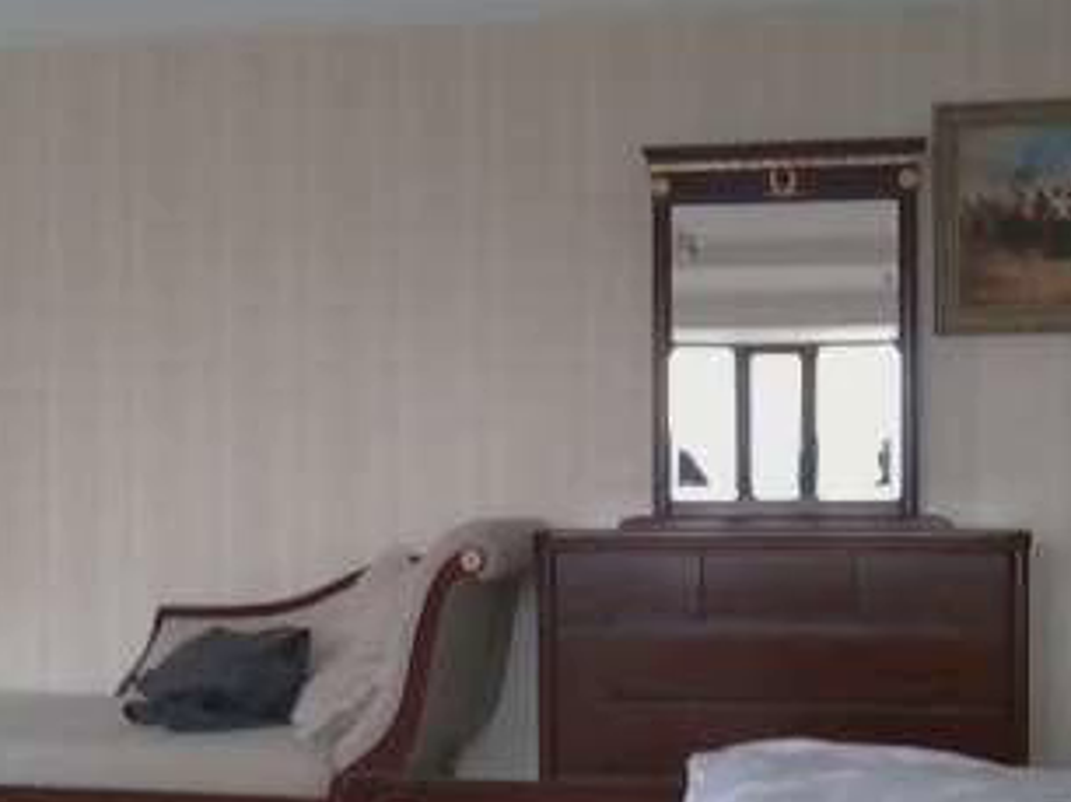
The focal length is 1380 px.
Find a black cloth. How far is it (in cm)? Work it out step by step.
Pixel: (236, 677)
Endpoints: (138, 679), (306, 679)
Size in pixels = 306 − 138 = 168 px
Actual size ≈ 42.0 cm
Depth = focal length × actual size ÷ size in pixels = 1380 × 42.0 ÷ 168 = 345.0 cm
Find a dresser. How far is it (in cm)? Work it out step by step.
Pixel: (694, 639)
Endpoints: (542, 657), (1028, 648)
Size in pixels = √((1028 − 542)² + (657 − 648)²) = 486 px
Actual size ≈ 114.4 cm
Depth = focal length × actual size ÷ size in pixels = 1380 × 114.4 ÷ 486 = 324.8 cm
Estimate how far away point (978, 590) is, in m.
3.20
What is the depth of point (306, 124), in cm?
387.2
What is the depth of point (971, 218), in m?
3.64
